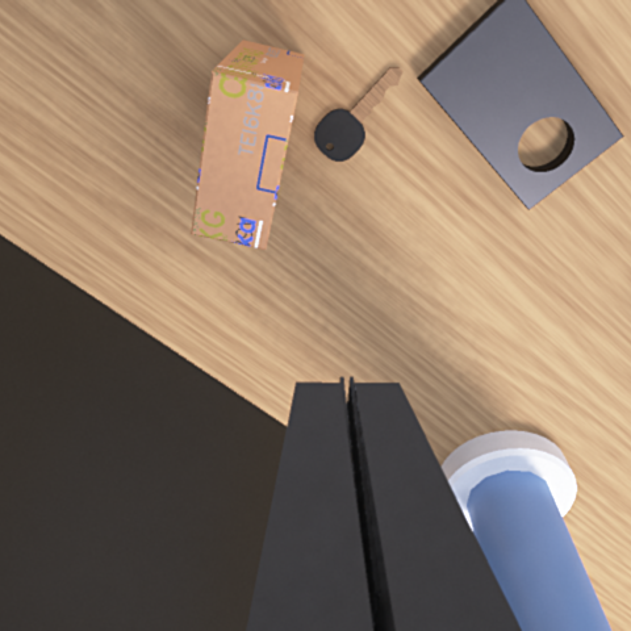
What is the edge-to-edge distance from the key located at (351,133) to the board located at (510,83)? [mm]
8 mm.

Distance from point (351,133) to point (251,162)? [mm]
101 mm.

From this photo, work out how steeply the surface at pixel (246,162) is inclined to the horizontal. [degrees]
0 deg.

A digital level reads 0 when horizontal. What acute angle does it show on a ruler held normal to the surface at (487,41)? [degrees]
90 deg.

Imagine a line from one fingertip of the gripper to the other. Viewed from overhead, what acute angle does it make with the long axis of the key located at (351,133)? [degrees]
49 deg.

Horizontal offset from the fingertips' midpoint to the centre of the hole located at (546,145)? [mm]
107 mm.

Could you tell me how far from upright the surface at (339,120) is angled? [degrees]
90 deg.

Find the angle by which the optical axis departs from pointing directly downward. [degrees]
31 deg.

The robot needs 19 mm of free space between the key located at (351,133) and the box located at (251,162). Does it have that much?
Nope.

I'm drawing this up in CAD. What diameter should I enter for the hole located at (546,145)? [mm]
27 mm.

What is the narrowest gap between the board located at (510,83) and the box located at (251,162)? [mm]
55 mm.

